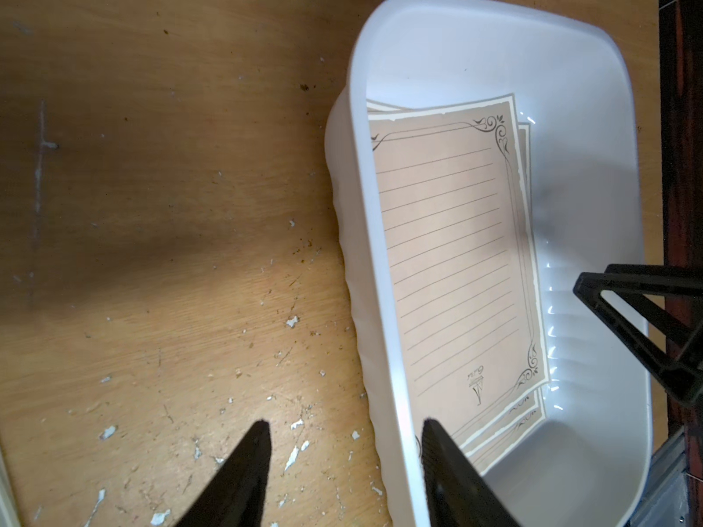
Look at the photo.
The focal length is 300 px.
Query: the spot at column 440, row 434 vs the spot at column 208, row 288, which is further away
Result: the spot at column 208, row 288
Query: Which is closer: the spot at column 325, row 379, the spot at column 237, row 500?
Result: the spot at column 237, row 500
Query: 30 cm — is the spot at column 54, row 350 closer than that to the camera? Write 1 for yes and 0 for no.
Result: 1
